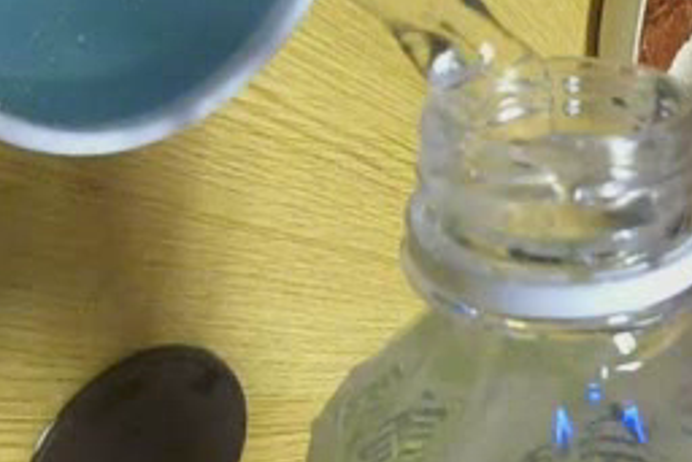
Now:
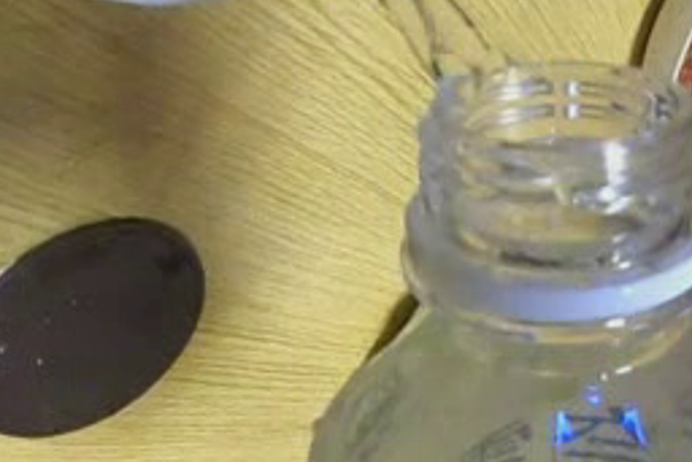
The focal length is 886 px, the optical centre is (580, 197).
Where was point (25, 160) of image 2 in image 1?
[37, 319]
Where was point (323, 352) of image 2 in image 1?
hidden
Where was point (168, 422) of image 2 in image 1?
out of view
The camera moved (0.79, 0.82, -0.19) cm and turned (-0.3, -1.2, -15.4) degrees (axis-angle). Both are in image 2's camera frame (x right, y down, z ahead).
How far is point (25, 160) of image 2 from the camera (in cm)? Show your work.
Same point in image 1: (37, 319)
Lens distortion: too large to triangulate
Depth by eye: about 22.4 cm
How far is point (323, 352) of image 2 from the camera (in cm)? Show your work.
Same point in image 1: hidden, so can't triangulate
Depth by eye: about 46.2 cm
